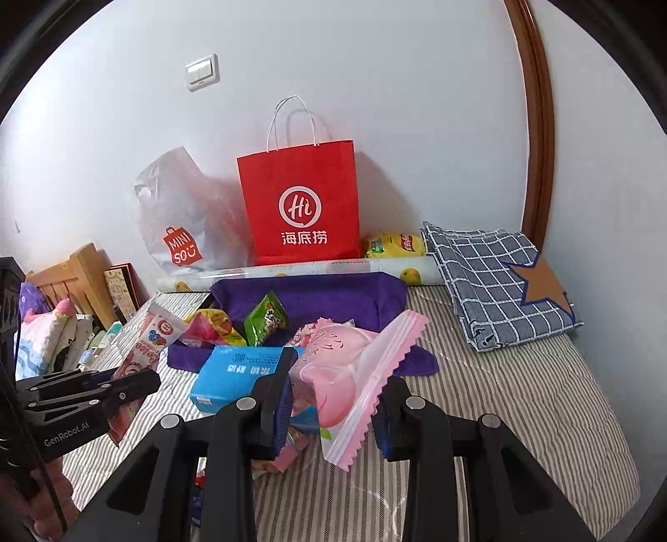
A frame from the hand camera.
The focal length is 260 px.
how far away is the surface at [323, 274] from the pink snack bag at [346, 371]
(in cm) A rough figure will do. about 40cm
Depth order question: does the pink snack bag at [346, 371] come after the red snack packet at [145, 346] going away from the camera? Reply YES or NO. NO
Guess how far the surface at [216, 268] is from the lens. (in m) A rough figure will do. about 0.54m
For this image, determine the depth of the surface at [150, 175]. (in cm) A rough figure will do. about 38cm
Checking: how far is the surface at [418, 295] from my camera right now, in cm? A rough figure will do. about 47cm
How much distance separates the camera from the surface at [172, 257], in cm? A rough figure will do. about 53cm
